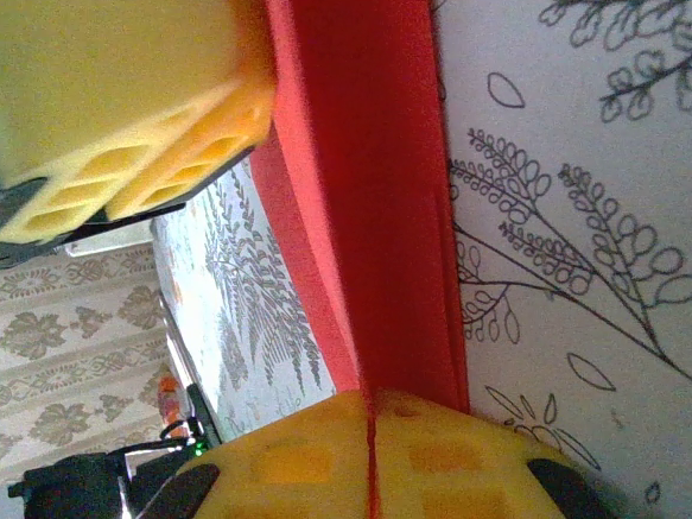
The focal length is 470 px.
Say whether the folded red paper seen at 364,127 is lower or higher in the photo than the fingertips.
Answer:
higher
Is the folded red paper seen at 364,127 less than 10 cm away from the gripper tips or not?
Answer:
yes
